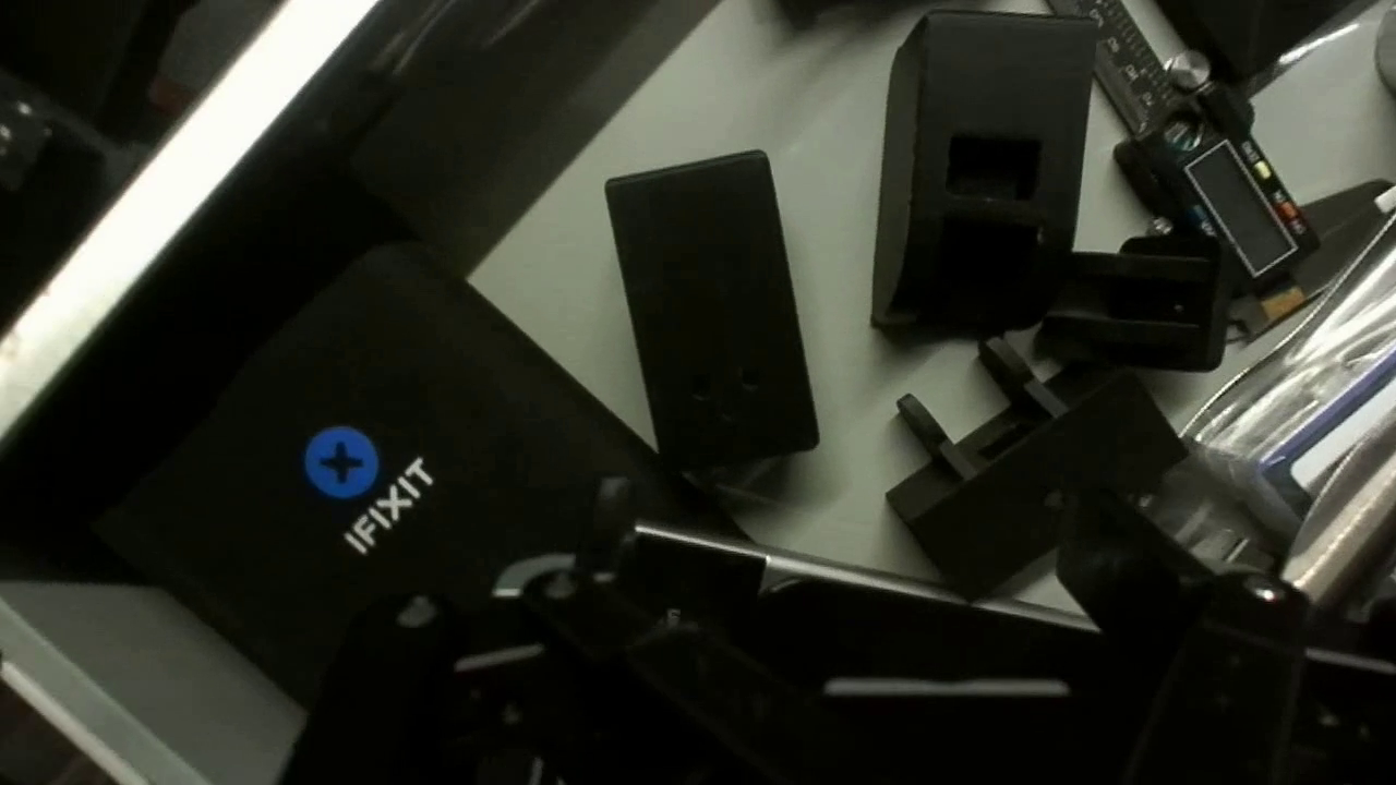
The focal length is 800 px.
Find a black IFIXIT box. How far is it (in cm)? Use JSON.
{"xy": [327, 468], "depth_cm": 23.2}
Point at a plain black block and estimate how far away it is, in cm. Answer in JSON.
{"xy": [710, 306], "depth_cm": 21.5}
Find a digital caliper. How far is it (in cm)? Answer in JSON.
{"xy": [1243, 208], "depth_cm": 24.0}
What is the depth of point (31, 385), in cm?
19.5
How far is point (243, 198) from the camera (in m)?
0.203
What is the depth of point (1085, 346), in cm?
24.5
